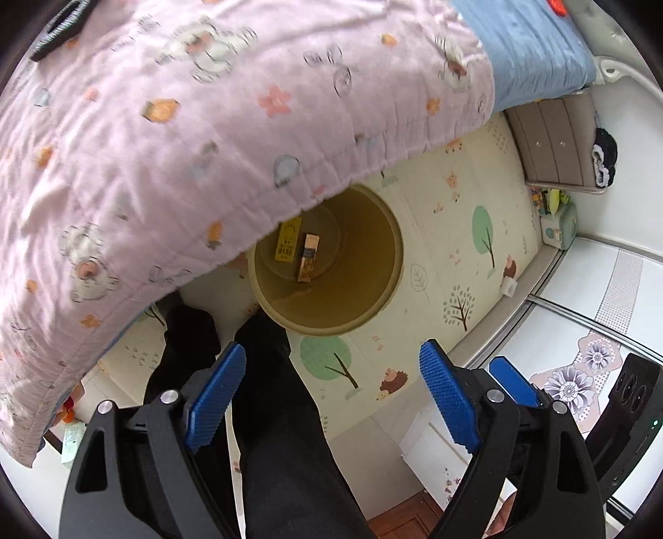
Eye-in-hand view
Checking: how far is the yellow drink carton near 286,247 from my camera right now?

The depth is 63.3cm.

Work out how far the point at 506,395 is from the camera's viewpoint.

It's 6.7cm away.

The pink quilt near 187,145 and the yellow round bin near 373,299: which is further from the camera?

The yellow round bin is further.

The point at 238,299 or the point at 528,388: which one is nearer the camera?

The point at 528,388 is nearer the lens.

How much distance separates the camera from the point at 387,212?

Close to 44.3cm.

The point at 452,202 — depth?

Estimated at 80.2cm.

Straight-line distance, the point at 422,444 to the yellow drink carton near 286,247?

Straight line: 108.7cm.

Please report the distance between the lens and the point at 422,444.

It's roughly 97.5cm from the lens.

